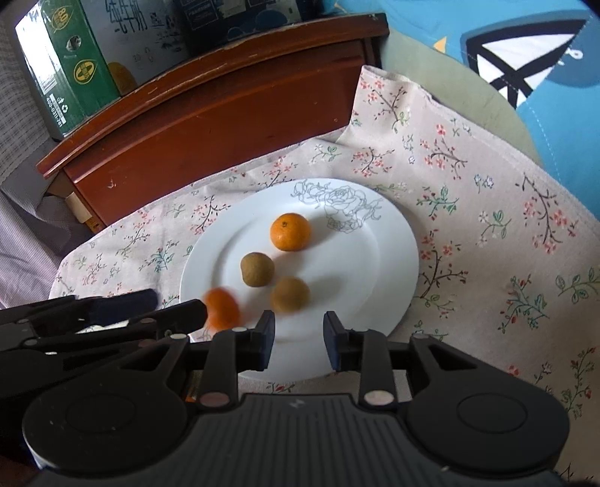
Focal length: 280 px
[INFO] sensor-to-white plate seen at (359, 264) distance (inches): 8.7
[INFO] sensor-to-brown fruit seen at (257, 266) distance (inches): 8.6
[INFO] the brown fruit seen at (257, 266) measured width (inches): 1.1
